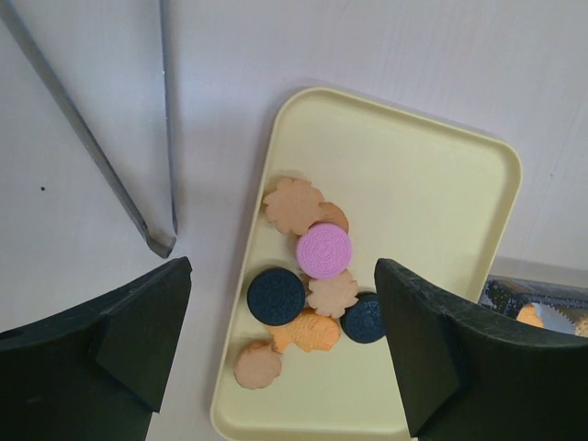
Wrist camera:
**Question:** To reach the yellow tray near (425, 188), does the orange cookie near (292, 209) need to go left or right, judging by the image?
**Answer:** right

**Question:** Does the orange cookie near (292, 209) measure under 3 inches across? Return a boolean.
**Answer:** true

